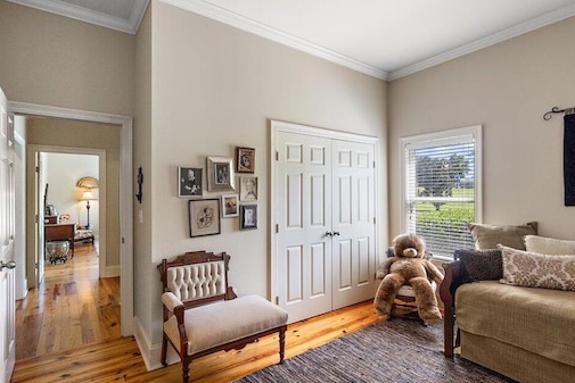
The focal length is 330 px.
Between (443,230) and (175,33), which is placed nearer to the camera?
(175,33)

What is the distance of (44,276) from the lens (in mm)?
5451

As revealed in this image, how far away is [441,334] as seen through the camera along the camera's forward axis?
2988 millimetres

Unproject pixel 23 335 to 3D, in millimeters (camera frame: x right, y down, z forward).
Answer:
(-2486, 1367, 3132)

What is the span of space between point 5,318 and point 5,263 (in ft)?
1.28

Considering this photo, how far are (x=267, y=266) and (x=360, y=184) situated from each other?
1577 mm

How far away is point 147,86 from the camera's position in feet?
8.78

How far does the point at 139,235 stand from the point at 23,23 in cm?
193

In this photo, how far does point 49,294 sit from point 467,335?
16.3ft

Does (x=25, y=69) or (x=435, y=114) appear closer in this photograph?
(x=25, y=69)

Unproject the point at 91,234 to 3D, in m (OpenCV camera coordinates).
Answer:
(-5.06, 1.13, 8.59)

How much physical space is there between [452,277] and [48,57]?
12.4 ft

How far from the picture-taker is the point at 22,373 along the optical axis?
97.7 inches

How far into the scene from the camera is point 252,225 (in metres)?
3.07

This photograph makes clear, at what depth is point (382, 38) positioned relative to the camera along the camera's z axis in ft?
11.1

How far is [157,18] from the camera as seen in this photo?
2.64 m

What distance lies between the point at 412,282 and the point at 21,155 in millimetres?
5197

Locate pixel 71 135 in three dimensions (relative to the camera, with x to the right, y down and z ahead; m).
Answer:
(-3.28, -0.84, 5.08)

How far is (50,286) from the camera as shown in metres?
4.83

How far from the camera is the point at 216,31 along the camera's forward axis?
9.63ft
